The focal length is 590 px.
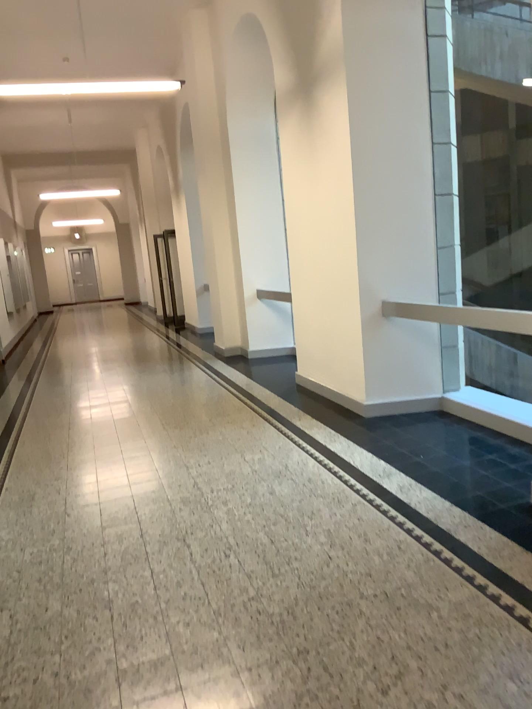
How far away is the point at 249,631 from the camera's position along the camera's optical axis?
2.27m

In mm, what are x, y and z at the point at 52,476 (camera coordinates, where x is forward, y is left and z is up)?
(4230, 1536, -888)

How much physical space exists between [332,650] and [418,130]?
12.5 feet

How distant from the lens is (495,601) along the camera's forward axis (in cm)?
234

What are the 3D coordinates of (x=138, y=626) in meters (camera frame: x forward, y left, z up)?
(2.38, 0.52, -1.10)

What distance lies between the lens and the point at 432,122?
178 inches

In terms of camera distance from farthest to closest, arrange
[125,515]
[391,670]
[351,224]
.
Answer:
[351,224] → [125,515] → [391,670]

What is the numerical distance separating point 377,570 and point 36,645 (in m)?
1.43

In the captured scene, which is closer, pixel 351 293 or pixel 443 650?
pixel 443 650

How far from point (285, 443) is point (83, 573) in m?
1.96

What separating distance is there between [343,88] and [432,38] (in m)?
0.73

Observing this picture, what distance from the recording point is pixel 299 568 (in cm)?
269

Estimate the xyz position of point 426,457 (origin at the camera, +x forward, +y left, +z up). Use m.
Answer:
(3.90, -1.05, -0.69)

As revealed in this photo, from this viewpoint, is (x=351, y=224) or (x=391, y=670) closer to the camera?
(x=391, y=670)

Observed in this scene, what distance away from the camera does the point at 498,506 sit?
10.1 ft

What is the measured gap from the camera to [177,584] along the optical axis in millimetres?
2648

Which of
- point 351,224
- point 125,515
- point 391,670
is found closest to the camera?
point 391,670

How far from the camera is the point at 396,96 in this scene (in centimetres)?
452

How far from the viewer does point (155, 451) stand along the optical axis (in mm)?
4527

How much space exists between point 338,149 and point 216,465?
2702 mm

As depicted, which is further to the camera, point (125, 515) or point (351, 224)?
point (351, 224)

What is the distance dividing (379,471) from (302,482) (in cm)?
50

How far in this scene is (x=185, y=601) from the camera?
251 cm
